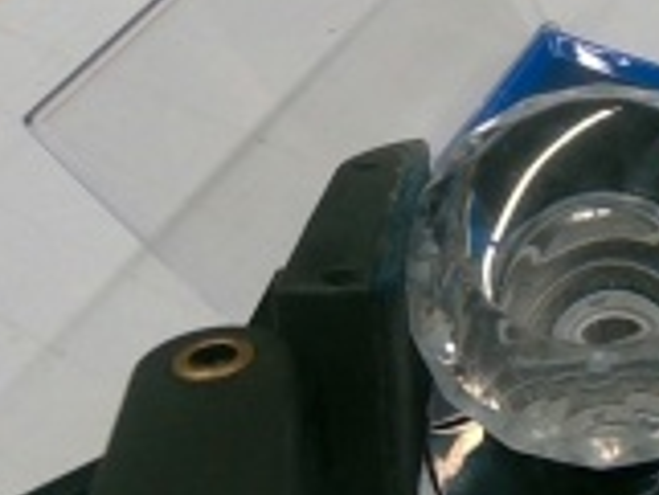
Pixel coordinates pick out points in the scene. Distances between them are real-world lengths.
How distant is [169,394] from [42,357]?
21.5 cm

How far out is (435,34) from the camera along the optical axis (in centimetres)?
26.1

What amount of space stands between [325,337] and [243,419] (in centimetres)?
1.2

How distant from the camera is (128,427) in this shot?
0.073 m

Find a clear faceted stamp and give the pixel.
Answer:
[599, 276]

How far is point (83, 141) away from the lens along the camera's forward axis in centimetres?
20.3

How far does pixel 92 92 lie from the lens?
202mm

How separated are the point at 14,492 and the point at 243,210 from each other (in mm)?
99

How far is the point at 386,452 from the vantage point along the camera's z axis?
0.084 meters

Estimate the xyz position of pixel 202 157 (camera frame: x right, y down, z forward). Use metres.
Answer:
(-0.028, -0.021, 0.222)

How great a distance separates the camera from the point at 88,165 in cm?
20.5

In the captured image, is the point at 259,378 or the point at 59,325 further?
the point at 59,325

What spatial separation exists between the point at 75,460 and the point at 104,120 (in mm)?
101

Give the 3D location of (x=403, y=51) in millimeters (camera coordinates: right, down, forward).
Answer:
(22, -55, 254)

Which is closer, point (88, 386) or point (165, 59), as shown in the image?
point (165, 59)

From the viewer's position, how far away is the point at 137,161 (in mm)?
212

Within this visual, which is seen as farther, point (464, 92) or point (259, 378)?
point (464, 92)

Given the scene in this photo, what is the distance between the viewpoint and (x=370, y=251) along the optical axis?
8.6 cm
